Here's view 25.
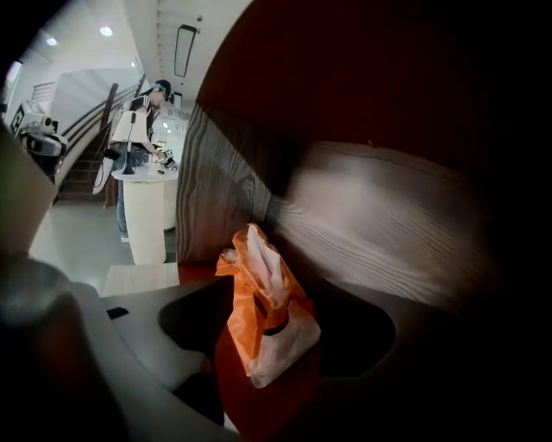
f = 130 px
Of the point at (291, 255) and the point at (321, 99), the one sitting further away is the point at (291, 255).
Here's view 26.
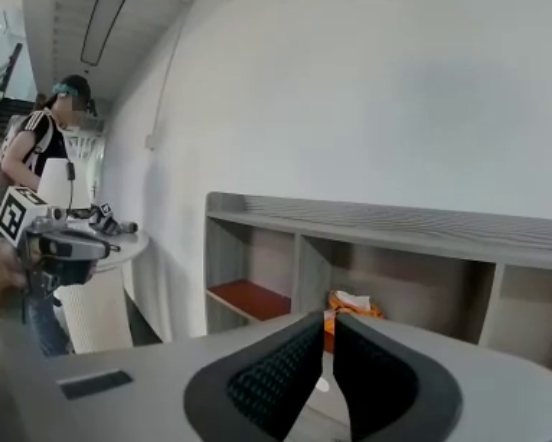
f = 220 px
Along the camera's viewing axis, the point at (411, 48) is 330 millimeters out.
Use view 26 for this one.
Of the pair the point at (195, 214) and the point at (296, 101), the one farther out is the point at (195, 214).
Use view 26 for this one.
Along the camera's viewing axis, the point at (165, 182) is 1157 millimeters out.
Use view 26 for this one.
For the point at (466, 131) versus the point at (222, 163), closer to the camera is the point at (466, 131).
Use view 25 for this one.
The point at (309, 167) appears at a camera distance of 154 millimeters.
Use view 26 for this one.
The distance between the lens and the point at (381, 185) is 398 millimeters.
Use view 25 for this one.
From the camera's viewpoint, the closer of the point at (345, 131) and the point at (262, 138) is the point at (345, 131).
